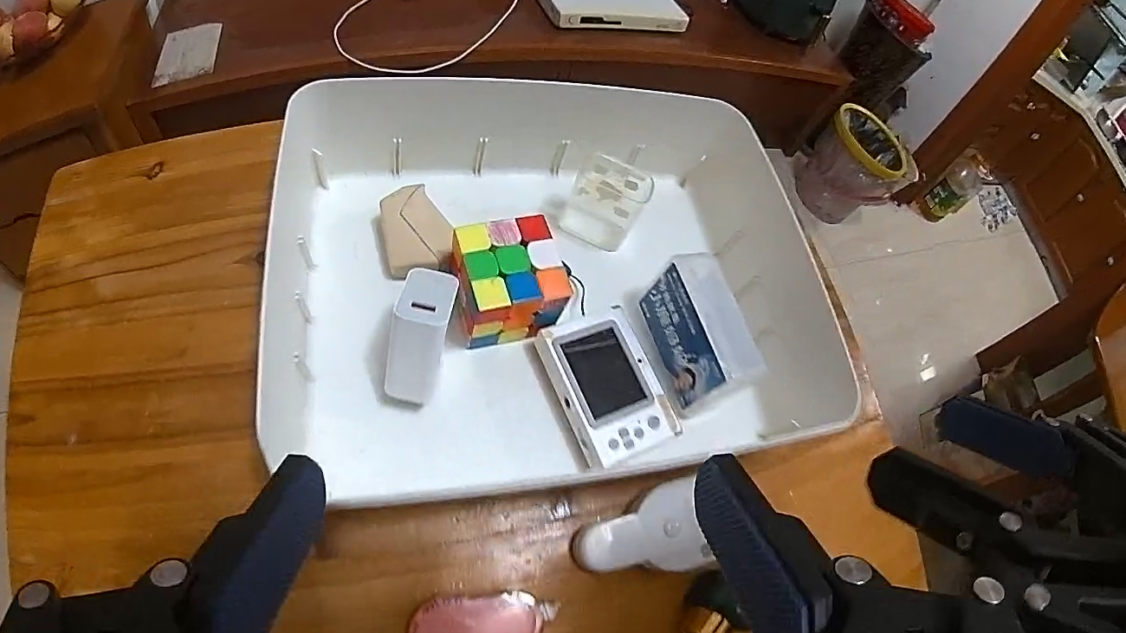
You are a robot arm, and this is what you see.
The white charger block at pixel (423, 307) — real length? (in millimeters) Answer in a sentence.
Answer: End to end, the white charger block at pixel (423, 307) spans about 70 mm.
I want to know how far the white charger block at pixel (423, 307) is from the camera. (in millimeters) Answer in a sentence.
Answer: Relative to the camera, the white charger block at pixel (423, 307) sits at a depth of 255 mm.
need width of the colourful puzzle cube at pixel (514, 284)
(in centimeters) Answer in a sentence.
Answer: The colourful puzzle cube at pixel (514, 284) is approximately 5.6 cm in width.
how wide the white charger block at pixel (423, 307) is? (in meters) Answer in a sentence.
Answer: A gripper closing on the white charger block at pixel (423, 307) needs an opening of about 0.027 m.
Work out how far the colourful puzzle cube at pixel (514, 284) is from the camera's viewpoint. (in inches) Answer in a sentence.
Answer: In this image, the depth of the colourful puzzle cube at pixel (514, 284) is roughly 11.0 in.
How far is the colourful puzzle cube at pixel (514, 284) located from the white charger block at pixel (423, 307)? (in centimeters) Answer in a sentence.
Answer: The distance from the colourful puzzle cube at pixel (514, 284) to the white charger block at pixel (423, 307) is 5.3 cm.
